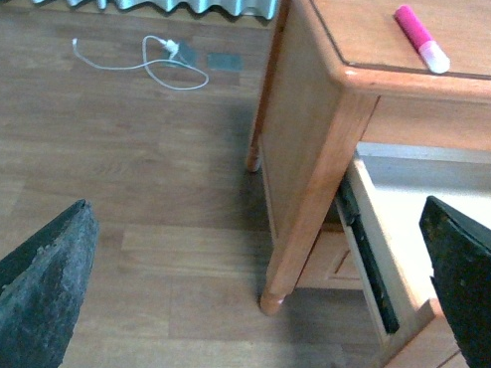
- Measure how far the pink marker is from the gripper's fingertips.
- 0.352 m
